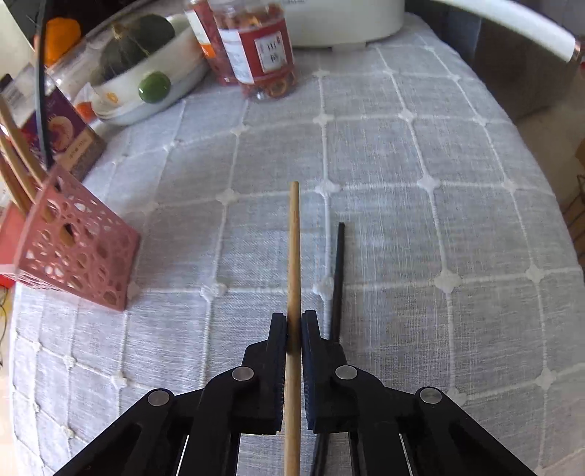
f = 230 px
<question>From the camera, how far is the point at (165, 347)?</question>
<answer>15.5 centimetres.</answer>
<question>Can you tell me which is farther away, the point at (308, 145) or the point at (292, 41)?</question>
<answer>The point at (292, 41).</answer>
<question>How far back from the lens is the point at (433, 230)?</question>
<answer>15.5 centimetres.</answer>
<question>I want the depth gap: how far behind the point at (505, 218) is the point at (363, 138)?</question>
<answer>4.7 centimetres.</answer>
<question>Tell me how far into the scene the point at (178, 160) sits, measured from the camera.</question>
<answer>22.0 centimetres.</answer>
